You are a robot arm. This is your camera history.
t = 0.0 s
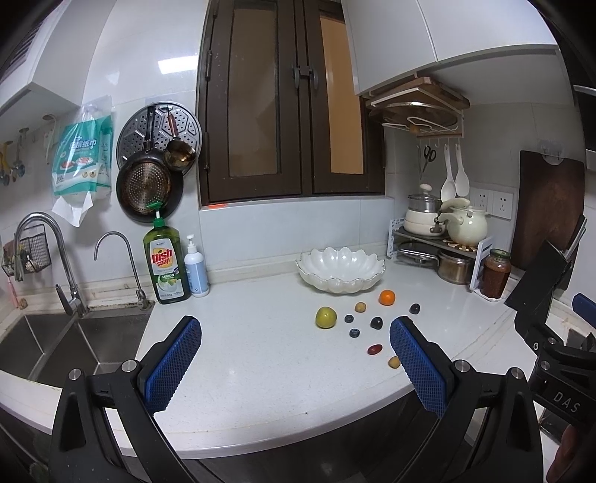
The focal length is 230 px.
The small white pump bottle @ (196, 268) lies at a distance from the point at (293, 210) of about 37 cm.
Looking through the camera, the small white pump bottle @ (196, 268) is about 61 cm away.
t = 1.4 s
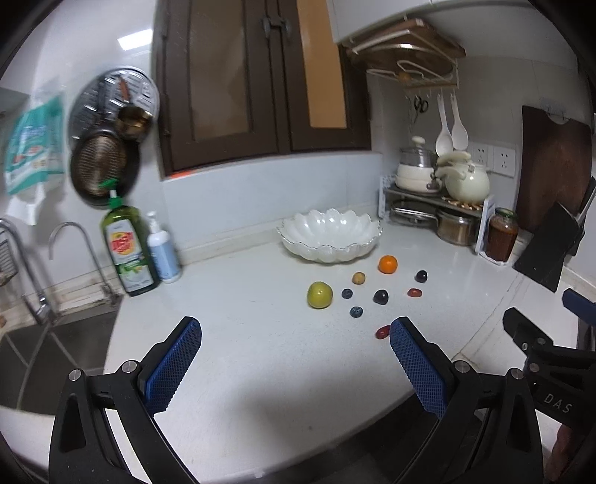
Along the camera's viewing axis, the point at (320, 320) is 39 cm out.
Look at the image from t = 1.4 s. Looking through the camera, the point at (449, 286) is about 43 cm away.
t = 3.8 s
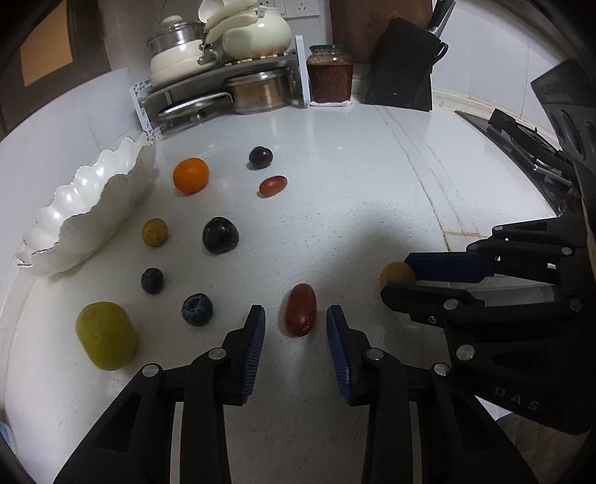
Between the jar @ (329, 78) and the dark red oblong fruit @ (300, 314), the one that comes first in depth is the dark red oblong fruit.
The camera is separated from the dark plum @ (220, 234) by 17 cm.
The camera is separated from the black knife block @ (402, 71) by 34 cm.
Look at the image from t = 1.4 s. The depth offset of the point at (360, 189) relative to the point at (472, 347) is 53 cm.
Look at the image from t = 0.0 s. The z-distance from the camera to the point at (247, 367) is 38 cm.
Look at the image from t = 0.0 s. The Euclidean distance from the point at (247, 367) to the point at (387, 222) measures 81 cm.
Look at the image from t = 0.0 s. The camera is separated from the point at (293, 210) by 78 cm.
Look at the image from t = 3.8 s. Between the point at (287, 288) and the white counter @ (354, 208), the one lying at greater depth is the white counter @ (354, 208).
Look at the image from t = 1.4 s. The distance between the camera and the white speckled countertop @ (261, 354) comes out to 33 cm.
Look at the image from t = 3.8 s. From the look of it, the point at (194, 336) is 14 cm from the camera.
